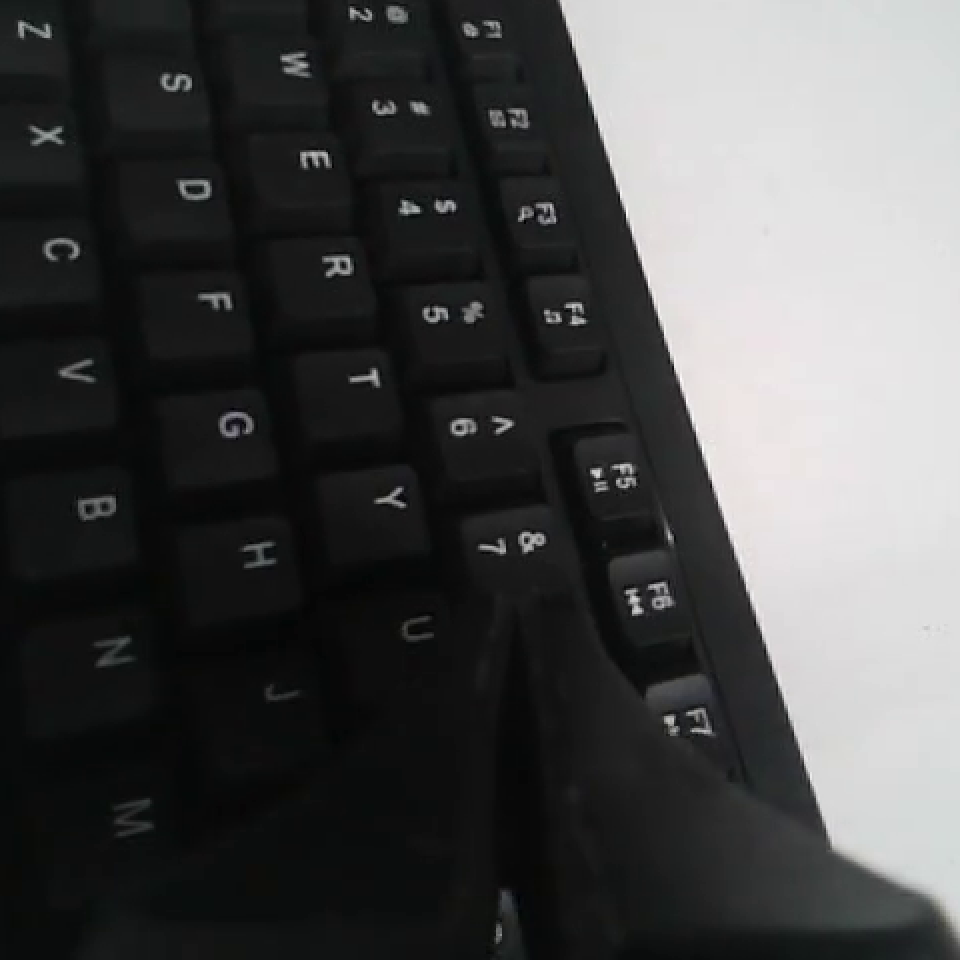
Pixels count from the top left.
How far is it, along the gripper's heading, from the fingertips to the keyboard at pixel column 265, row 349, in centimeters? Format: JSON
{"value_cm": 3.7}
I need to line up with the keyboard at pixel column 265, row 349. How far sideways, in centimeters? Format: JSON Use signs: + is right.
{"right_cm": -3.5}
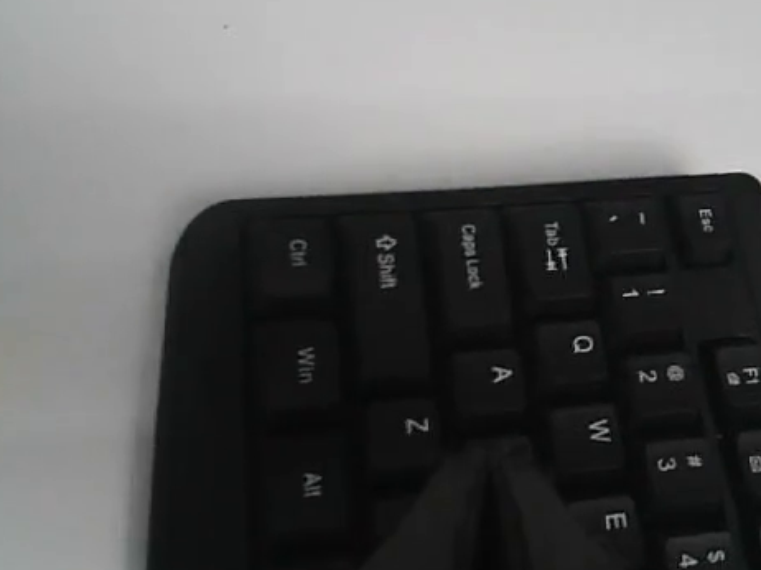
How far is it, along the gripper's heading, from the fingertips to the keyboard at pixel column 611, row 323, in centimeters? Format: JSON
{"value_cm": 6.5}
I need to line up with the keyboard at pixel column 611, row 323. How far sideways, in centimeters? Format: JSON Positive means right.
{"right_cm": 2.9}
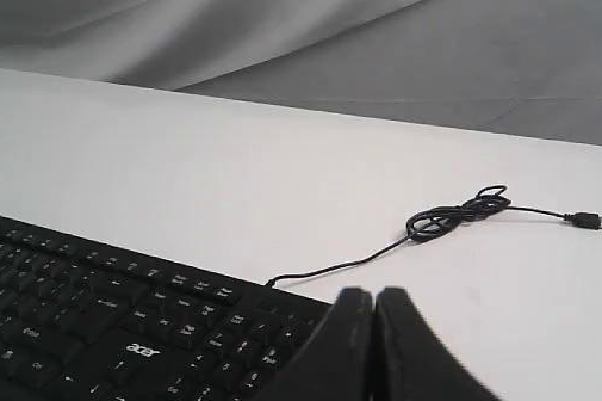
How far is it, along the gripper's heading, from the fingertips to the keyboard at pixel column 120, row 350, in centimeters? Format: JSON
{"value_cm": 19.9}
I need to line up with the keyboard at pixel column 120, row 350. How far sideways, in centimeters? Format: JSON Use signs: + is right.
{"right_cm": -14.5}
